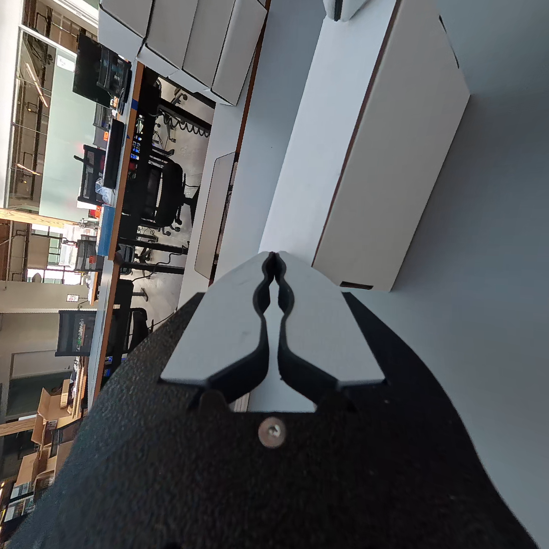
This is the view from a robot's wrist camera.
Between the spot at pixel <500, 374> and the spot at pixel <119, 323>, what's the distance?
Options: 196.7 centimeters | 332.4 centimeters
196.7 centimeters

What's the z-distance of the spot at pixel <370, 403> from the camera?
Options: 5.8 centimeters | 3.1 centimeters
5.8 centimeters

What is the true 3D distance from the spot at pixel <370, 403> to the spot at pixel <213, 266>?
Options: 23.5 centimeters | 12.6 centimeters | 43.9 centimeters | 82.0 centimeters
43.9 centimeters

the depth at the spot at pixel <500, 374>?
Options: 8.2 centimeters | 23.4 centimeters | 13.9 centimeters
13.9 centimeters

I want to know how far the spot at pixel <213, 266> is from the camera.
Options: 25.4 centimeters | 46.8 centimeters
46.8 centimeters

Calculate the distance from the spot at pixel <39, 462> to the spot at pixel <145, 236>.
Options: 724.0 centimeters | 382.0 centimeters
382.0 centimeters

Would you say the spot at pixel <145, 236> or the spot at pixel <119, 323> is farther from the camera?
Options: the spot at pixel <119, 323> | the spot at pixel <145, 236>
the spot at pixel <145, 236>

